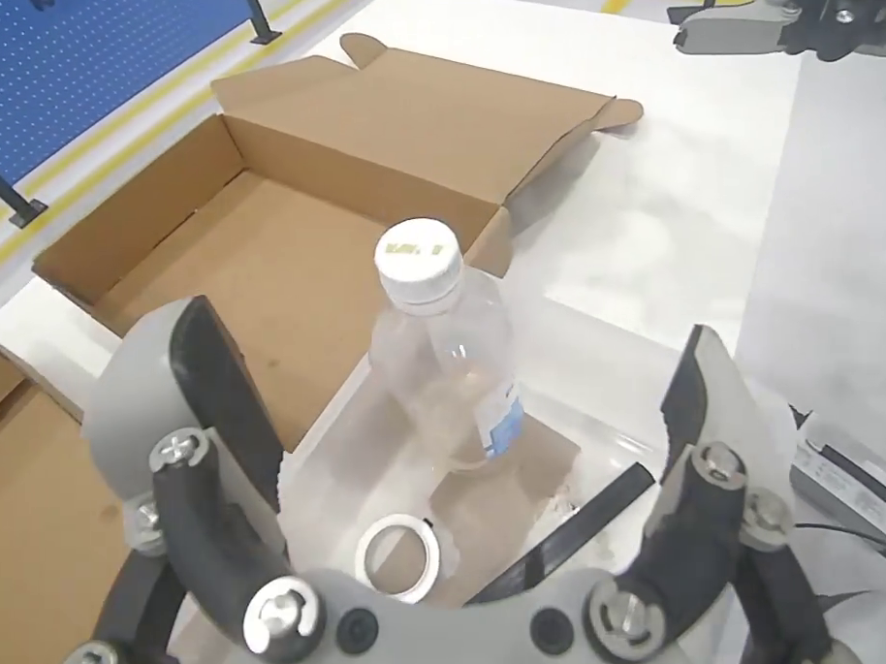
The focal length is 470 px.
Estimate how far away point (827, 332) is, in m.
1.10
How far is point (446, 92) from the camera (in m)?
0.52
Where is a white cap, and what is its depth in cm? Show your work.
Position in the image: (418, 256)
Edges: (407, 221), (433, 305)
Size in pixels = √((433 − 407)² + (305 − 221)²) = 88 px
True size ≈ 3.2 cm
Distance from the camera = focal length × true size ÷ size in pixels = 470 × 3.2 ÷ 88 = 17.1 cm
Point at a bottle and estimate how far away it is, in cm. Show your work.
Position in the image: (444, 352)
Edges: (369, 354), (512, 335)
Size in pixels = √((512 − 369)² + (354 − 335)²) = 144 px
True size ≈ 6.1 cm
Distance from the camera = focal length × true size ÷ size in pixels = 470 × 6.1 ÷ 144 = 19.9 cm
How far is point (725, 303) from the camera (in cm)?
34.7
